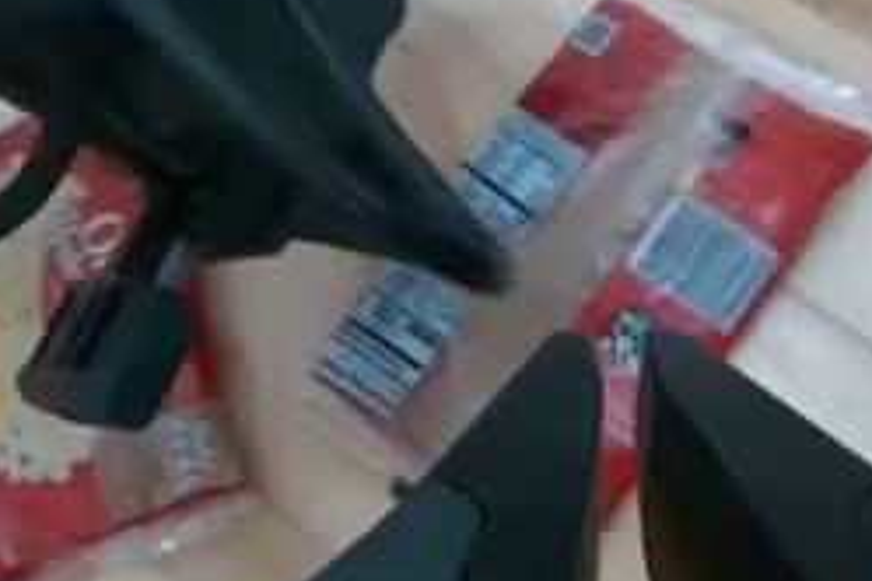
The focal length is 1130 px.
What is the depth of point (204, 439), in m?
0.365
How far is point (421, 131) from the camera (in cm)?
38.6
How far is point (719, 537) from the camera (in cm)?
7.9
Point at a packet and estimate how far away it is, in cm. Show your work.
Location: (674, 152)
Edge pixels: (467, 161), (728, 351)
Size in the image = sqrt((728 - 467)**2 + (351 - 161)**2) = 323 px
Actual size ~ 10.4 cm
Depth = focal length * actual size / size in the image = 1130 * 10.4 / 323 = 36.4 cm
